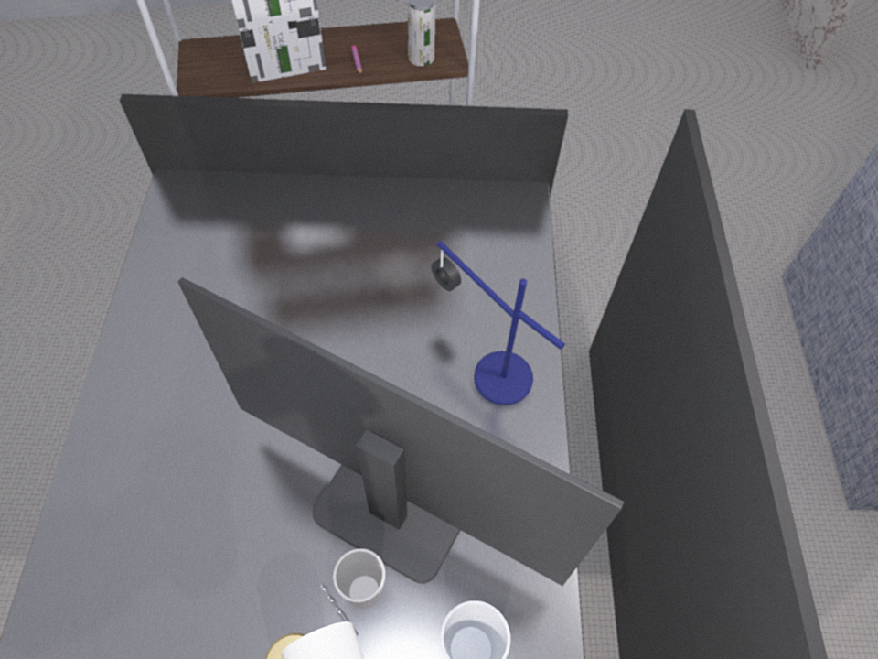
### Which is at a greater distance from the camera, the cup at <359, 577> or the monitor at <401, 457>?
The cup.

### Find the distance between pixel <798, 531> and the camera. Use metres.
1.86 meters.

### I want to know how far pixel <444, 540> is from the camera. Use metres.
1.09 meters.

### Order pixel <460, 550> and pixel <737, 95> by distance to the camera: which is closest?
Pixel <460, 550>.

### Estimate depth: pixel <325, 520>. Use metres.
1.11 meters.

### I need to know if pixel <410, 314> is closer than 0.9 meters to the camera.
No.

### Tell me the distance from the camera to pixel <646, 406>. Use metres.
1.54 meters.

